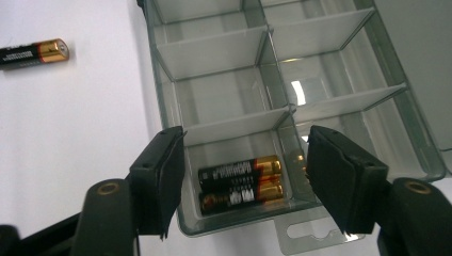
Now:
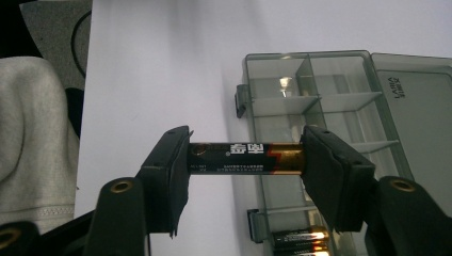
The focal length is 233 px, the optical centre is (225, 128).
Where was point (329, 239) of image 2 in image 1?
[281, 169]
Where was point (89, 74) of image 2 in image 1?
out of view
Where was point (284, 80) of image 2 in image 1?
out of view
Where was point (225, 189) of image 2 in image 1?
[136, 122]
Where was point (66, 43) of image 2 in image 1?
hidden
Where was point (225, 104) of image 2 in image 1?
[134, 11]
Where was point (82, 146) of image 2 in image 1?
out of view
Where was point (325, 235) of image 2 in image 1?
[275, 165]
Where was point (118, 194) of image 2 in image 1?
on the gripper
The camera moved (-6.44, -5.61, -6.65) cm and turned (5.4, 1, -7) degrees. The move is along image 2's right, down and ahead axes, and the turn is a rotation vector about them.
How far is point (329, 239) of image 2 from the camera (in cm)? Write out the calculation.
In image 1: (281, 169)
Lens distortion: small
Without the rotation = (281, 169) rotated by (-5.4, -1, 7) degrees = (271, 198)
Shift in x = 271 - 329 = -58 px
Pixels from centre = 271 - 225 = 46 px
Depth = (focal length * move right - pixels from centre * move ahead) / shift = (233 * (-6.44) - 46 * (-6.65)) / (-58) = (-1500.52 - (-305.9)) / (-58) = -1194.62 / (-58) = 20.6 cm
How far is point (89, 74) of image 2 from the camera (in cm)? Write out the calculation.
In image 1: out of view, so can't triangulate
Depth: about 25.8 cm
